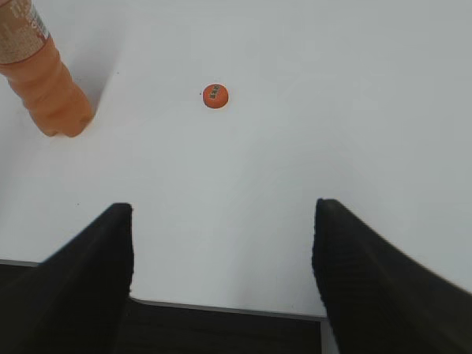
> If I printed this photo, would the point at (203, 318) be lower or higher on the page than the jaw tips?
In the photo, the point at (203, 318) appears lower than the jaw tips.
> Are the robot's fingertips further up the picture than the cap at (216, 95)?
No.
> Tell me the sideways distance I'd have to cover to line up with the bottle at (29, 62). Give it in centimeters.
Should be 17.0 centimeters to the left.
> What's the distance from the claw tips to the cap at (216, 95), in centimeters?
It measures 33.6 centimeters.
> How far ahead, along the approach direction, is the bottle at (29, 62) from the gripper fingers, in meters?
Approximately 0.257 meters.
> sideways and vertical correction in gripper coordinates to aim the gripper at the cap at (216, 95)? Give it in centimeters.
The gripper should go 0.3 centimeters to the left and 5.4 centimeters down.
